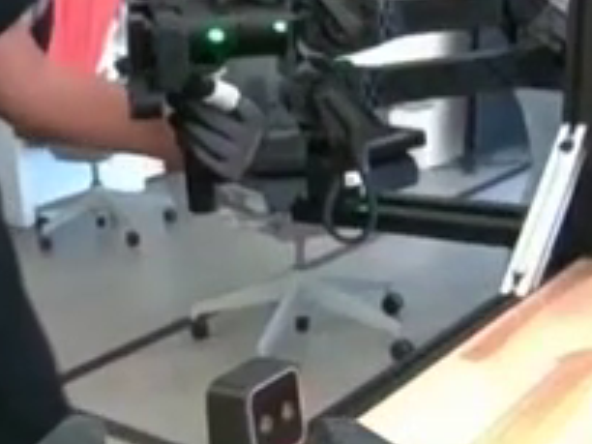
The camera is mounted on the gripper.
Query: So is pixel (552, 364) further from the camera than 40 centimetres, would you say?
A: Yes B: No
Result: A: Yes
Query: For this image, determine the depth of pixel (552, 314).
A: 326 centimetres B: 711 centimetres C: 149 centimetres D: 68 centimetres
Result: D: 68 centimetres
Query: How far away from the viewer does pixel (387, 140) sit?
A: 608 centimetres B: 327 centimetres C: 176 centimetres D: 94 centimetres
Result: D: 94 centimetres
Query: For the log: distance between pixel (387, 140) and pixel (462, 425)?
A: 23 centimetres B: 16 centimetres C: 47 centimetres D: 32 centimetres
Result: C: 47 centimetres
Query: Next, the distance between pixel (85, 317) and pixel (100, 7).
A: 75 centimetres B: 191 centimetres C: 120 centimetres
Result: C: 120 centimetres
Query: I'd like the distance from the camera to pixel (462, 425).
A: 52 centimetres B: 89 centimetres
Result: A: 52 centimetres
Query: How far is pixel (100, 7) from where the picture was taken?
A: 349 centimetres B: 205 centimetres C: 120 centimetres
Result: A: 349 centimetres
